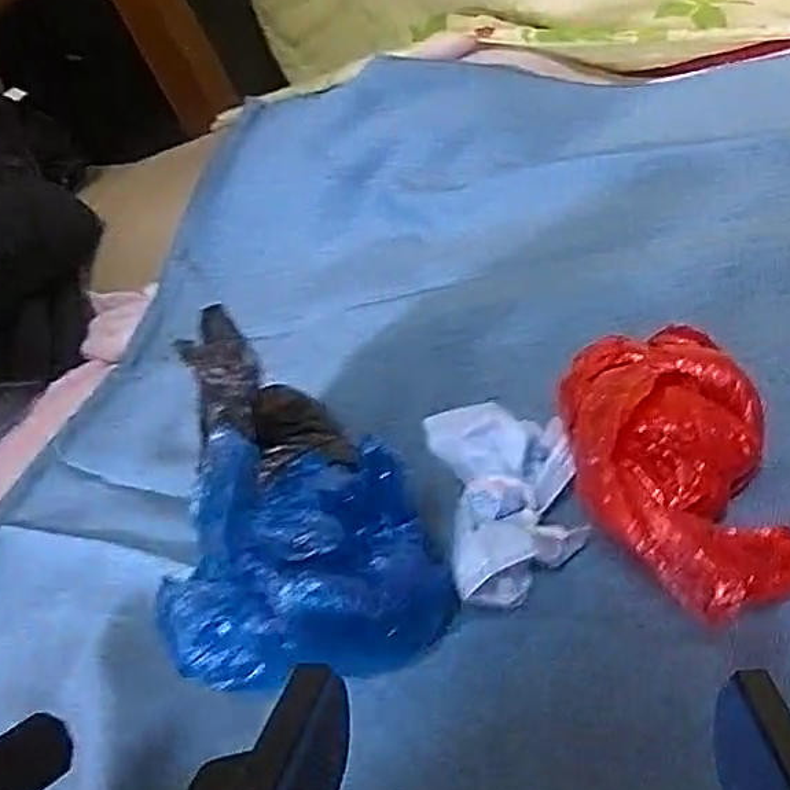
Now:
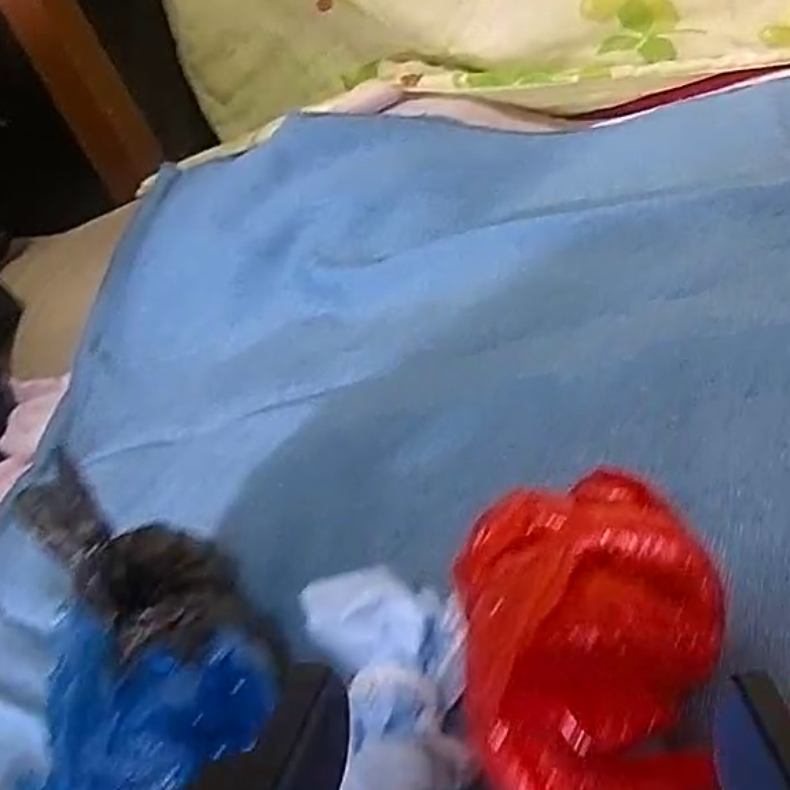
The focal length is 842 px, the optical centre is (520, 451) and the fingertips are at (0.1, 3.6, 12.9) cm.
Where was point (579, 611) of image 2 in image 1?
[659, 409]
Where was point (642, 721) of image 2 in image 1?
[707, 491]
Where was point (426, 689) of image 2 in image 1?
[527, 492]
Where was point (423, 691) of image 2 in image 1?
[525, 493]
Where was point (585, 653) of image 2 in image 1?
[664, 439]
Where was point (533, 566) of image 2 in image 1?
[623, 381]
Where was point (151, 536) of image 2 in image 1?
[274, 393]
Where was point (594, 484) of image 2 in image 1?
[667, 334]
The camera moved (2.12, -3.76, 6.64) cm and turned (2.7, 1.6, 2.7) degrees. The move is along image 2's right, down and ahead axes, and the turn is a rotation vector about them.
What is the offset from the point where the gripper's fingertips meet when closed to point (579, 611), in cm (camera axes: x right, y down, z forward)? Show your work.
In image 1: (659, 409)
Lens distortion: small
Without the rotation = (659, 409) rotated by (-2.7, -1.6, -2.7) degrees = (634, 443)
Shift in y = 443 − 611 = -168 px
Pixels from centre = 443 − 451 = -8 px
Depth = (focal length × move down − pixels from centre × move ahead) / shift = (842 × (-3.76) − (-8) × 6.64) / (-168) = (-3165.92 − (-53.12)) / (-168) = -3112.8 / (-168) = 18.5 cm
Right of the camera = (x − centre x) × depth / focal length = (579 − 520) × 18.5 / 842 = 1.3 cm
Down from the camera = (y − centre y) × depth / focal length = (611 − 451) × 18.5 / 842 = 3.5 cm
Offset = (right, down, depth) − fingertips = (1.3, 3.5, 18.5) − (0.1, 3.6, 12.9) = (1.2, -0.1, 5.6) cm
Between the fingers? no
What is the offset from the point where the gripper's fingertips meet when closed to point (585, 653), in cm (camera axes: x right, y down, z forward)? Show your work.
In image 1: (664, 439)
Lens distortion: small
Without the rotation = (664, 439) rotated by (-2.7, -1.6, -2.7) degrees = (640, 472)
Shift in y = 472 − 653 = -181 px
Pixels from centre = 472 − 451 = 21 px
Depth = (focal length × move down − pixels from centre × move ahead) / shift = (842 × (-3.76) − 21 × 6.64) / (-181) = (-3165.92 − 139.44) / (-181) = -3305.36 / (-181) = 18.3 cm
Right of the camera = (x − centre x) × depth / focal length = (585 − 520) × 18.3 / 842 = 1.4 cm
Down from the camera = (y − centre y) × depth / focal length = (653 − 451) × 18.3 / 842 = 4.4 cm
Offset = (right, down, depth) − fingertips = (1.4, 4.4, 18.3) − (0.1, 3.6, 12.9) = (1.3, 0.8, 5.4) cm
Between the fingers? no
